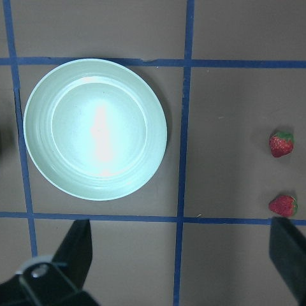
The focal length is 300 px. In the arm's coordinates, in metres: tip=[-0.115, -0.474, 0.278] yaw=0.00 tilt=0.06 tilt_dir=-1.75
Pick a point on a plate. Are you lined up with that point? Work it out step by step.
Plate: at (95, 129)
Going straight down, the gripper lands at: (173, 128)
Error right in the image ≈ -0.111 m
Error up in the image ≈ 0.001 m
Image right, in the arm's axes = (cos(yaw), sin(yaw)) = (cos(0.00), sin(0.00)) = (1.000, 0.000)
Image up, in the arm's axes = (-sin(yaw), cos(yaw)) = (0.000, 1.000)
Move = error right × image right + error up × image up = -0.111 × (1.000, 0.000) + 0.001 × (0.000, 1.000) = (-0.111, 0.001) m
Target = tip + move = (-0.115, -0.474) + (-0.111, 0.001) = (-0.226, -0.473) m
Distance to move = √((-0.111)² + 0.001²) = 0.111 m
Lined up (within 0.02 m)? 0.111 ≥ 0.02, so no
